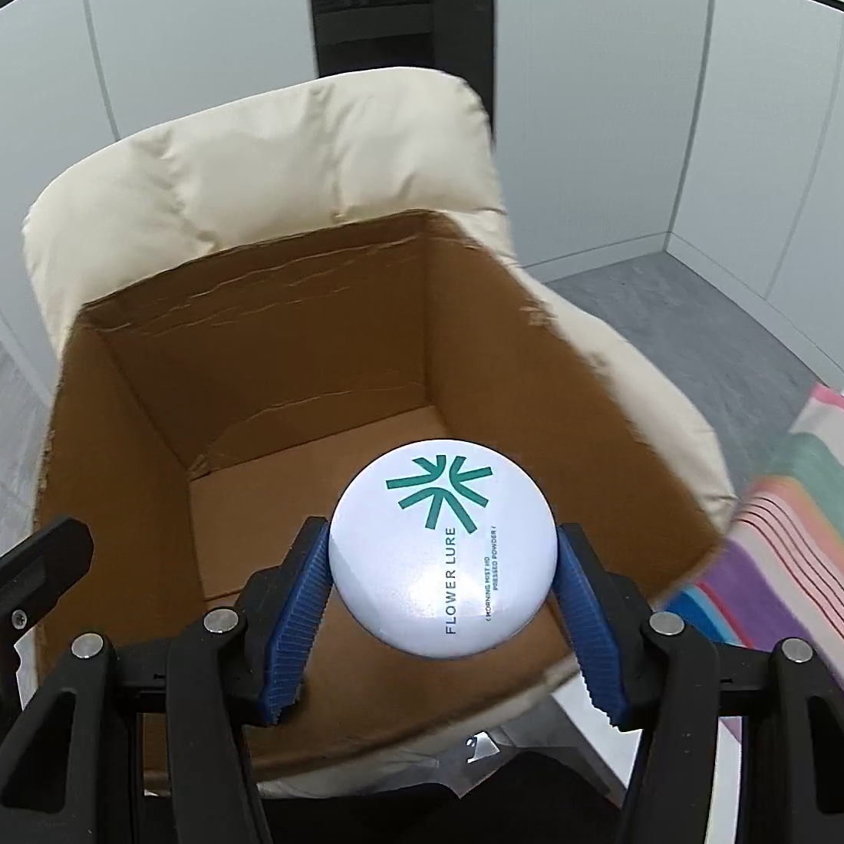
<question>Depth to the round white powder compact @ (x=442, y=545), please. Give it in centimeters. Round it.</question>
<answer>11 centimeters</answer>
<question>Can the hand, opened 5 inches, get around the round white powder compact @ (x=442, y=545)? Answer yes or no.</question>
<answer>Yes</answer>
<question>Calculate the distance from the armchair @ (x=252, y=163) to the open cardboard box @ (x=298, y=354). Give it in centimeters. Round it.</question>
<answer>21 centimeters</answer>
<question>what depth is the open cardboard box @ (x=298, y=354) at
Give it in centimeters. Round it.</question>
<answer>38 centimeters</answer>
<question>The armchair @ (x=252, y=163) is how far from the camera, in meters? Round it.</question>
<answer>0.40 meters</answer>
